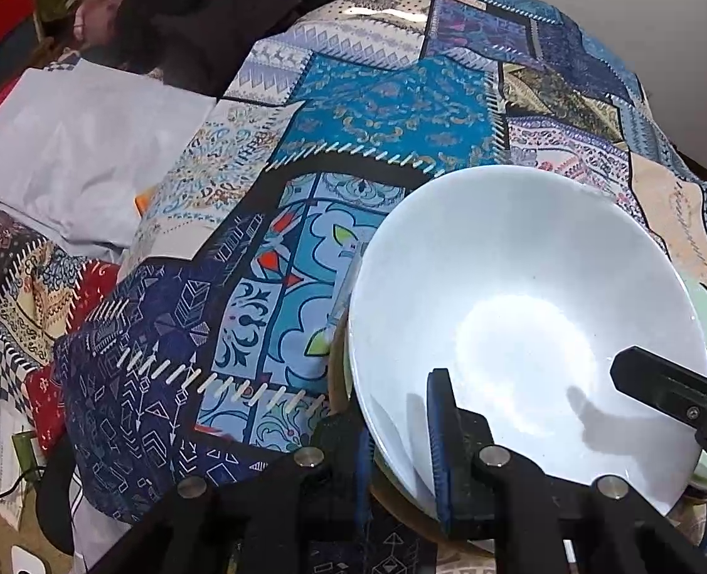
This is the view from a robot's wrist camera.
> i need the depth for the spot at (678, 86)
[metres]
1.23 m
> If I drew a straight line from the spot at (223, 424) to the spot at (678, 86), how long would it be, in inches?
90 in
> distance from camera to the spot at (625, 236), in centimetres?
14 cm
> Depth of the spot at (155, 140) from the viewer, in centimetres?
44 cm
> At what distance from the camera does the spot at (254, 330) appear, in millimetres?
209 mm
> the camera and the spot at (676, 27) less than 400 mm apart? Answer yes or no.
No
